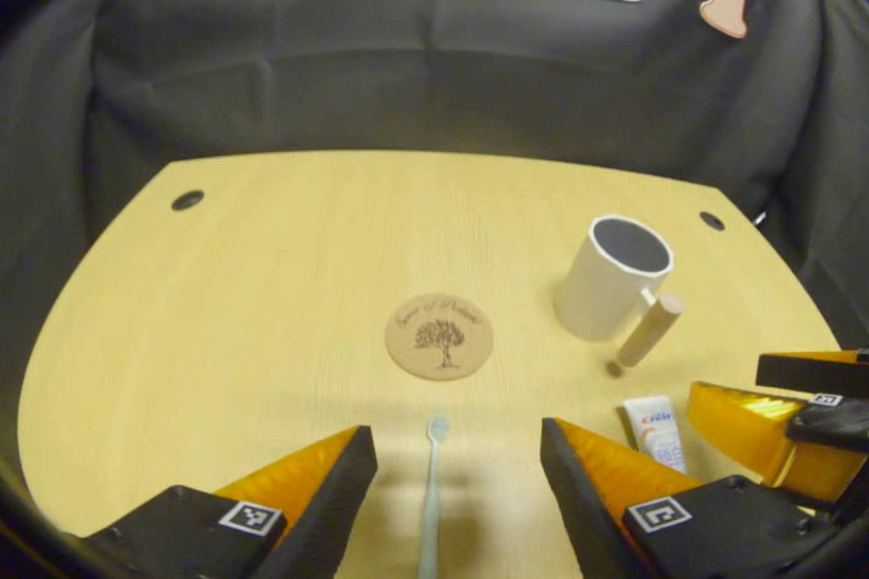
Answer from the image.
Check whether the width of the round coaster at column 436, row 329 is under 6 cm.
No.
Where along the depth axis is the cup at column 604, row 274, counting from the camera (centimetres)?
Depth: 27.0 cm.
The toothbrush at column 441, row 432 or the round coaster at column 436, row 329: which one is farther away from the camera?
The round coaster, by depth.
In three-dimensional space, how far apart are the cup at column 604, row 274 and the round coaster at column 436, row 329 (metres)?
Roughly 0.152 m.
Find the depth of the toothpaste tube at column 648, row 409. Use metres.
0.242 m.
